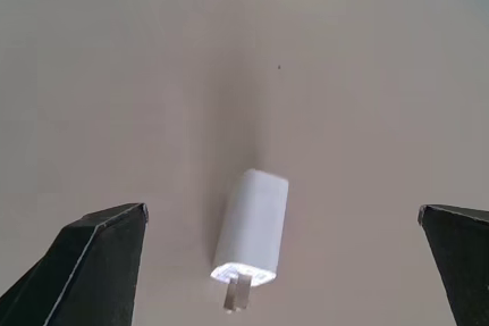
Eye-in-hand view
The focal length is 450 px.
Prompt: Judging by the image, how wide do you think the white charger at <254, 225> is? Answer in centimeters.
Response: 3.0cm

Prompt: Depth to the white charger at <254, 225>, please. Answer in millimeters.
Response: 210mm

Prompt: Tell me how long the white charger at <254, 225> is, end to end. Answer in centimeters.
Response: 6.6cm

